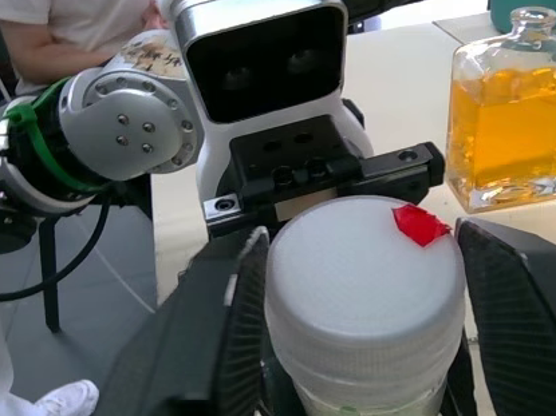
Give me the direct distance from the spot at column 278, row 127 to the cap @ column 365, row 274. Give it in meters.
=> 0.073 m.
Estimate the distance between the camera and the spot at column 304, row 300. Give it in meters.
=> 0.092 m.
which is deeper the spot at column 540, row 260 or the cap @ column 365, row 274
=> The cap @ column 365, row 274.
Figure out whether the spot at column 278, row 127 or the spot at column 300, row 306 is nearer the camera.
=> The spot at column 300, row 306.
